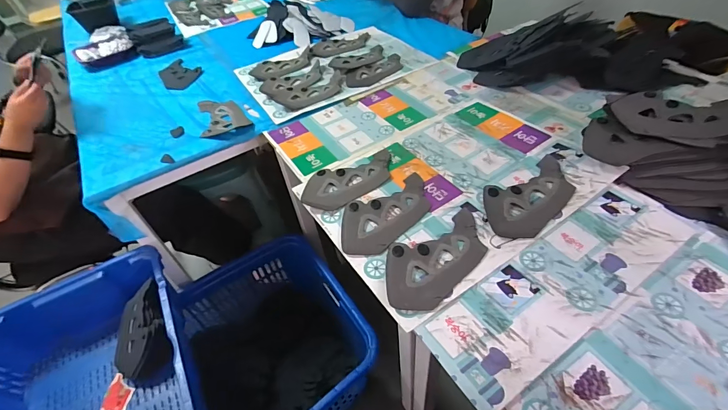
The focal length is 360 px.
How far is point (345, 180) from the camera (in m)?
0.742
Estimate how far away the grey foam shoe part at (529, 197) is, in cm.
66.4
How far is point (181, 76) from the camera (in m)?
1.175
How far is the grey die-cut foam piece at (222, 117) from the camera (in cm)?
96.2
